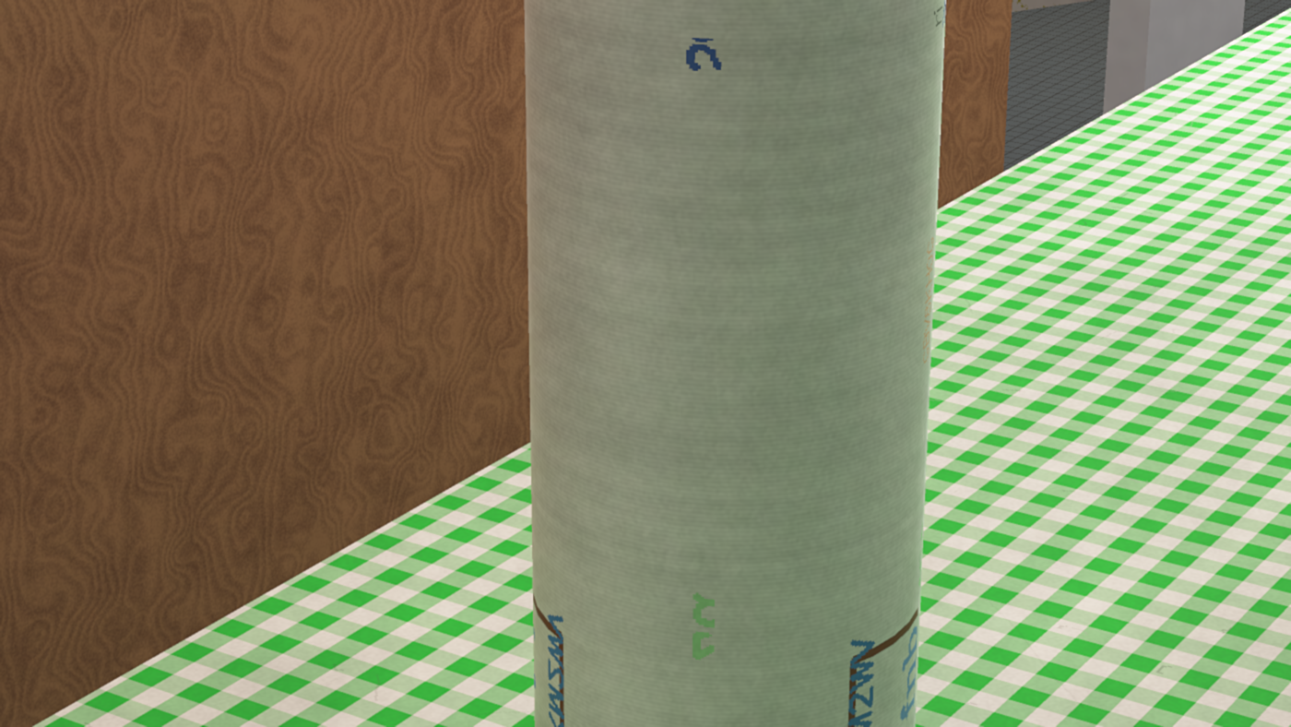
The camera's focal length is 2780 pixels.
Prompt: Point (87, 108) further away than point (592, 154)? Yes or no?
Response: yes

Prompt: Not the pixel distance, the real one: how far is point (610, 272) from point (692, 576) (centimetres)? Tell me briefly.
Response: The distance separating point (610, 272) and point (692, 576) is roughly 4.1 centimetres.

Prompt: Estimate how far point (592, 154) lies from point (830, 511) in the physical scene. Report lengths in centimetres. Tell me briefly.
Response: The straight-line distance between point (830, 511) and point (592, 154) is 5.5 centimetres.

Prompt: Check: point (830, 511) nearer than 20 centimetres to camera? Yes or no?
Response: no

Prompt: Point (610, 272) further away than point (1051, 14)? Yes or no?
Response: no

